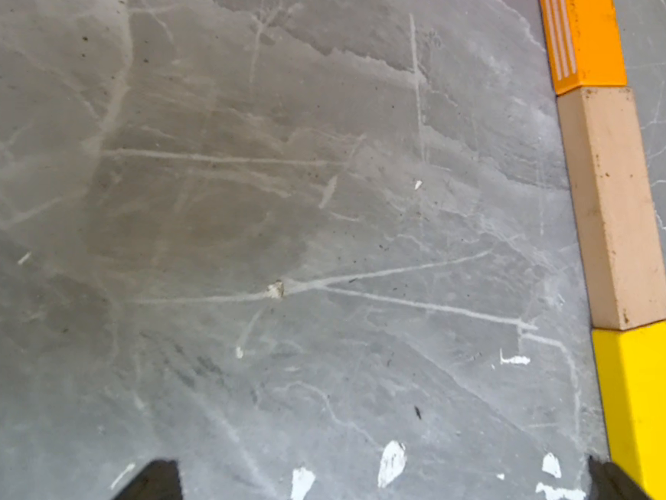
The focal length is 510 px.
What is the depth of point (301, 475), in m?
0.15
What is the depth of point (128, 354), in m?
0.14
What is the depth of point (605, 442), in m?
0.20
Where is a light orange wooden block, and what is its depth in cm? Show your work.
Position in the image: (602, 145)
Endpoints: (574, 213), (652, 200)
Apparent size = sqrt((652 - 574)**2 + (213 - 200)**2) = 79 px
Real size ~ 3.2 cm
Distance from the camera = focal length * real size / apparent size = 510 * 3.2 / 79 = 20.7 cm
